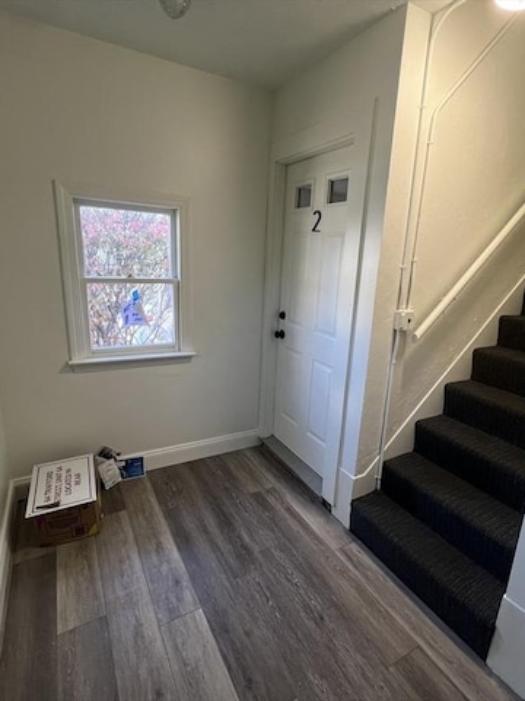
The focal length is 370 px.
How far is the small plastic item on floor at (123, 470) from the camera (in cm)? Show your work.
Endpoints: (97, 467), (145, 467)
Real span ≈ 31.1 cm
Span in pixels = 145 − 97 = 48 px
Depth = focal length × real span / span in pixels = 370 × 31.1 / 48 = 239.7 cm
